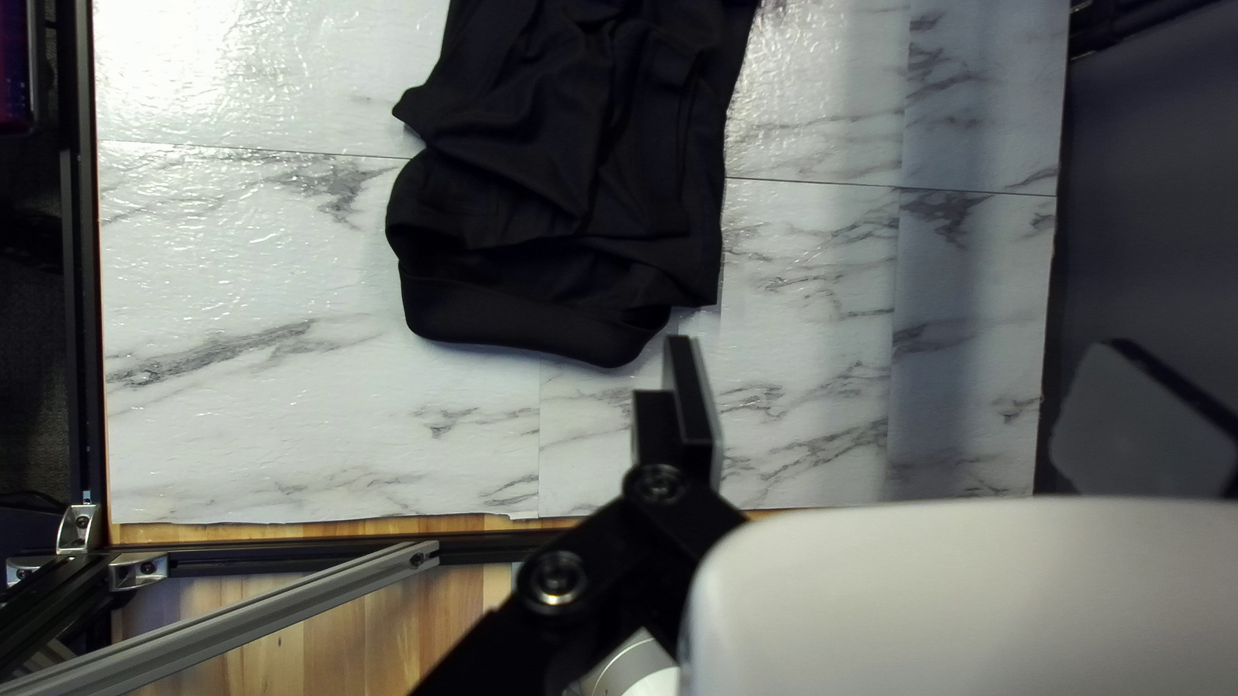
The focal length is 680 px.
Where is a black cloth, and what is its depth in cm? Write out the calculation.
Pixel: (556, 206)
Opposite edges: (424, 149), (722, 189)
Span in pixels = √((722 − 424)² + (189 − 149)²) = 301 px
Actual span ≈ 22.8 cm
Distance from the camera = focal length × actual span ÷ span in pixels = 680 × 22.8 ÷ 301 = 51.5 cm
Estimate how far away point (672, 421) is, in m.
0.116
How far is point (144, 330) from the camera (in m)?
0.476
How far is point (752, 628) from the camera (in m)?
0.066
